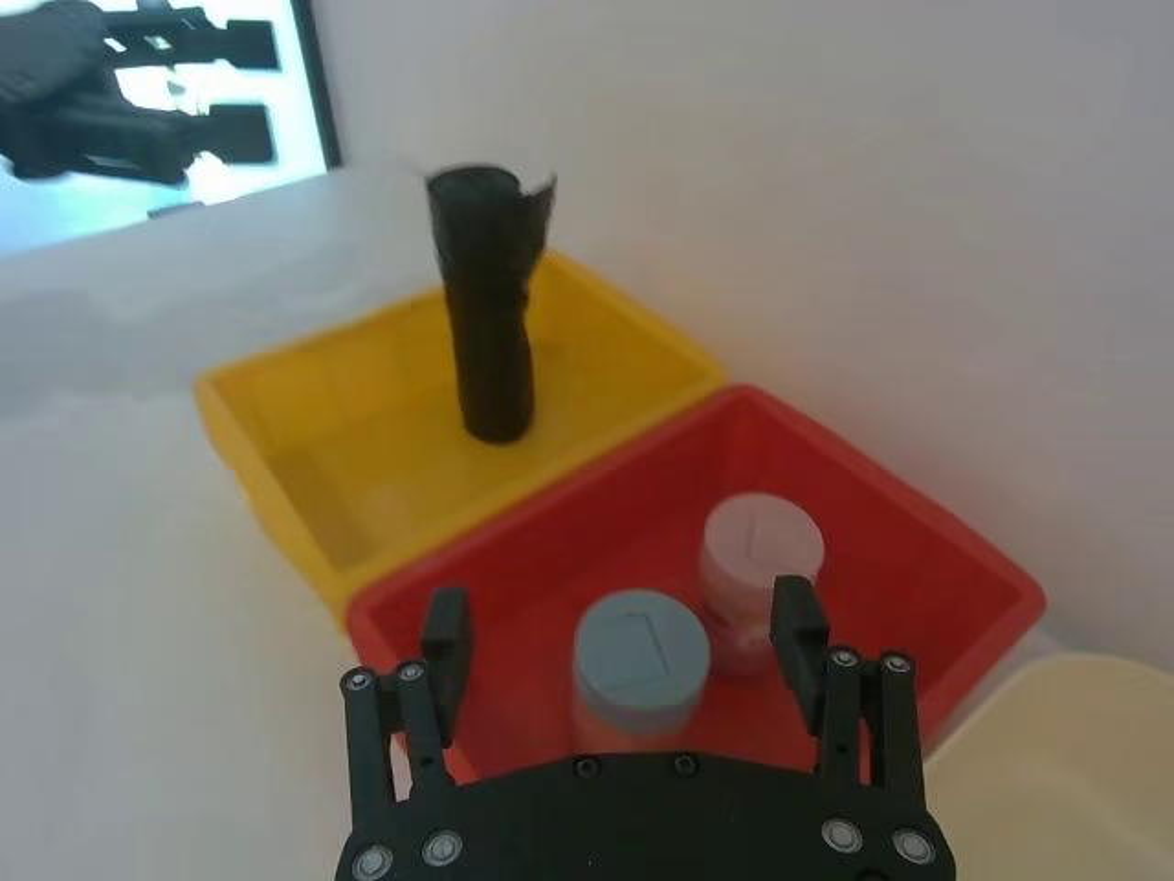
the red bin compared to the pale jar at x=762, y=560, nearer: The pale jar
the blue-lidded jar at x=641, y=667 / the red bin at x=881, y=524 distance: 164 mm
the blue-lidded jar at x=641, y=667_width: 49 mm
